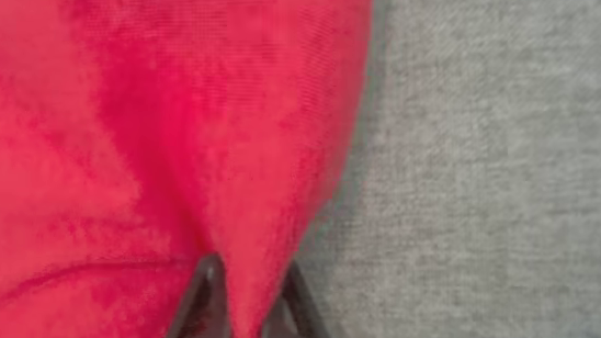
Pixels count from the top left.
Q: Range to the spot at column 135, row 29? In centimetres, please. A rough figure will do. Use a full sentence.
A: The spot at column 135, row 29 has a depth from the camera of 10 cm.
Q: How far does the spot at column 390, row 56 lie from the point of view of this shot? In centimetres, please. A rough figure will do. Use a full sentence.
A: The camera sees the spot at column 390, row 56 at a depth of 11 cm.
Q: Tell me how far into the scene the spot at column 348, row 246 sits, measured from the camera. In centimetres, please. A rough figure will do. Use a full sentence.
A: The distance from the camera to the spot at column 348, row 246 is 10 cm.
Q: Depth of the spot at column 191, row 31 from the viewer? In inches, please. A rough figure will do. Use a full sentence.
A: From where the picture was taken, the spot at column 191, row 31 is about 4 in away.
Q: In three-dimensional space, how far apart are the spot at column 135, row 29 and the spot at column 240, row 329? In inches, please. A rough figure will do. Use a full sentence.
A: The Euclidean distance from the spot at column 135, row 29 to the spot at column 240, row 329 measures 2 in.
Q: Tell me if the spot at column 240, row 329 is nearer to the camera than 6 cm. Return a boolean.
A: False
